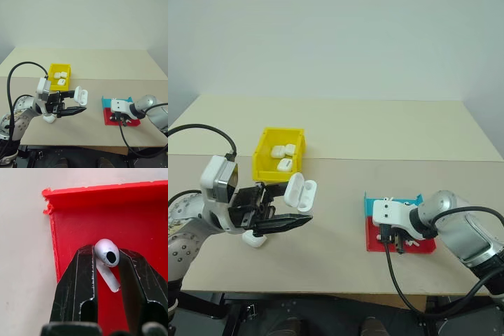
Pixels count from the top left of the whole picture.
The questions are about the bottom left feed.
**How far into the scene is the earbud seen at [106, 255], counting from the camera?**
Roughly 9.0 cm.

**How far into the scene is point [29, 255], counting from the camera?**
Roughly 11.0 cm.

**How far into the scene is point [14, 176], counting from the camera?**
Roughly 10.7 cm.

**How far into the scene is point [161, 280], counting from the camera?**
Roughly 6.9 cm.

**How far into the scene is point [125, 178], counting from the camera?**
Roughly 10.6 cm.

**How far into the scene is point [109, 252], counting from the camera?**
Roughly 9.0 cm.

